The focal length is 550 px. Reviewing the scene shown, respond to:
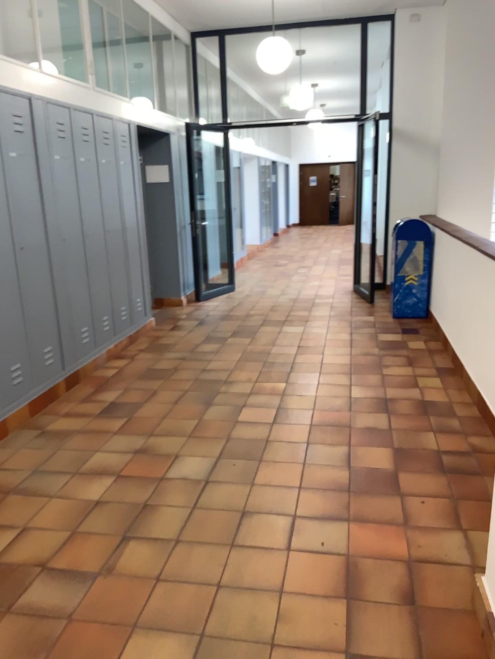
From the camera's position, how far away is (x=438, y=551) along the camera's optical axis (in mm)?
2305

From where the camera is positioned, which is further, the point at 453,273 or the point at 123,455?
the point at 453,273

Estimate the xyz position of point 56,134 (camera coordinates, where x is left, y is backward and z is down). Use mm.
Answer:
(1401, -4082, -1393)

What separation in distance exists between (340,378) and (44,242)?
2.45 m

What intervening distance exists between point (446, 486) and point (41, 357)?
279 cm

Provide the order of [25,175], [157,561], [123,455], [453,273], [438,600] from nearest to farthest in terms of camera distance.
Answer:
[438,600]
[157,561]
[123,455]
[25,175]
[453,273]

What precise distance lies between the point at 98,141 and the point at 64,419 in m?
2.41

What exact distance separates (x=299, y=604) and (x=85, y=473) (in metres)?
1.47

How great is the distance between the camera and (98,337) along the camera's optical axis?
4.89m

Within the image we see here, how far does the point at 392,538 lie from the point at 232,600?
0.77 metres

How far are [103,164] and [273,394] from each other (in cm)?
249

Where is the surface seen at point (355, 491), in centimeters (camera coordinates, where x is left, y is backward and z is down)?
(-55, -277, 85)

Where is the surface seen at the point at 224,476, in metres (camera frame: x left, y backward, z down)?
(0.12, -2.96, 0.83)

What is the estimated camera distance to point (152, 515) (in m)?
2.62

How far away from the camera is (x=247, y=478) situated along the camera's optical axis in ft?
9.61

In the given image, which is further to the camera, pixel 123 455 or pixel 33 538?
pixel 123 455

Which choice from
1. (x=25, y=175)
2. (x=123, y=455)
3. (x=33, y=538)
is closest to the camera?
(x=33, y=538)

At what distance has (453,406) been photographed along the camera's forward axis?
12.3 ft

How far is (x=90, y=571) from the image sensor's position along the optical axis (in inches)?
88.3

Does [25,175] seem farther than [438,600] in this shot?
Yes

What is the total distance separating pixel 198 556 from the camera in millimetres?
2320

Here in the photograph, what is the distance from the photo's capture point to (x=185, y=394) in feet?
13.6

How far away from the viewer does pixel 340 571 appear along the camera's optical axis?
2201 mm
